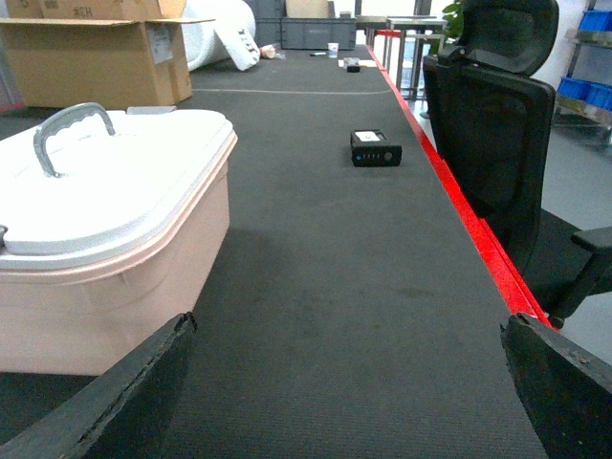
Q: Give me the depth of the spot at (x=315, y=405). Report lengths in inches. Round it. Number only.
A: 13
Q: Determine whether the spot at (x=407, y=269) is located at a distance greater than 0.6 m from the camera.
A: Nope.
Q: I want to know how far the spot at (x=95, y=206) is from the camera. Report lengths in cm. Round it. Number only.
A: 27
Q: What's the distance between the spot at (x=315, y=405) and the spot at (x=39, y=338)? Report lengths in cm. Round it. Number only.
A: 22
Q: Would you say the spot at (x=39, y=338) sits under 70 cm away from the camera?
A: Yep.
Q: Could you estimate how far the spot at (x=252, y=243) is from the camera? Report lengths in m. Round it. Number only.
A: 0.54
